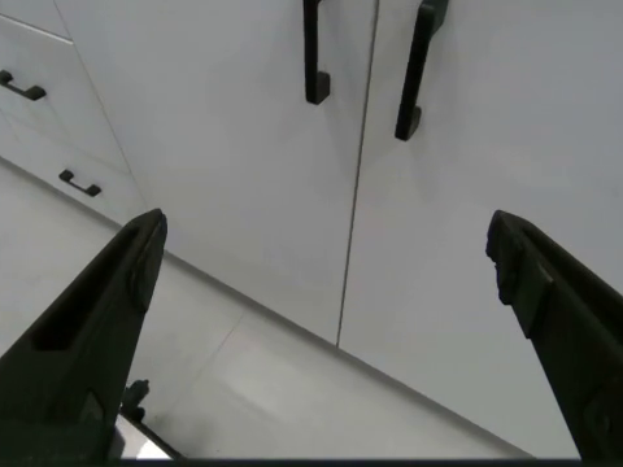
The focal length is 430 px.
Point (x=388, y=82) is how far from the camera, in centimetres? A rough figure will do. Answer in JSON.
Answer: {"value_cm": 31}
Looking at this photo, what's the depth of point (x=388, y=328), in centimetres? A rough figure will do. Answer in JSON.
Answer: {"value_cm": 57}
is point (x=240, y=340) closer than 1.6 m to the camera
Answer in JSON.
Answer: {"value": true}
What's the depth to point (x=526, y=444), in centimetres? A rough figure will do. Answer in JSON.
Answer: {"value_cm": 58}
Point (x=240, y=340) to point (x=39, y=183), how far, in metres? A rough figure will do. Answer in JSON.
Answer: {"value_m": 0.73}
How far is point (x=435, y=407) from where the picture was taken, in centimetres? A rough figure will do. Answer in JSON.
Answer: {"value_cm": 74}
